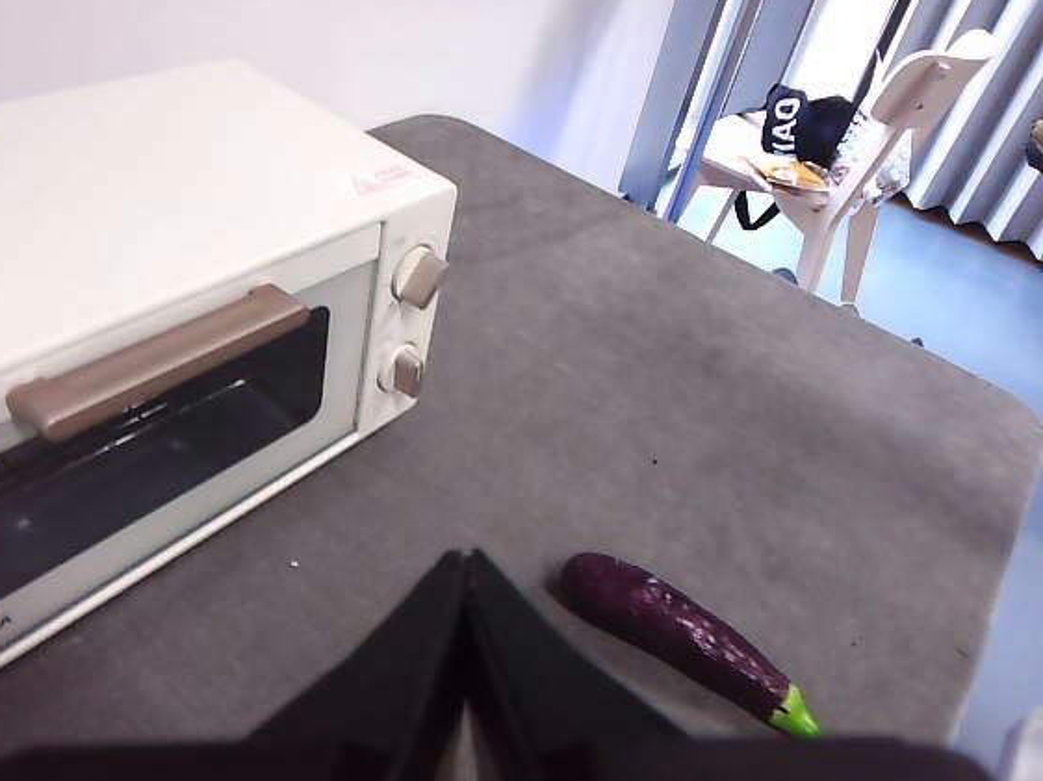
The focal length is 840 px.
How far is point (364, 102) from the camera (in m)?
1.011
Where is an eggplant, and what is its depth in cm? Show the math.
Position in the image: (617, 594)
Edge pixels: (680, 669), (712, 613)
Size in the image = √((712 − 680)² + (669 − 613)²) = 64 px
Real size ≈ 3.9 cm
Distance from the camera = focal length × real size ÷ size in the image = 840 × 3.9 ÷ 64 = 51.2 cm
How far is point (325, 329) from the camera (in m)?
0.481
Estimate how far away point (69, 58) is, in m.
0.692
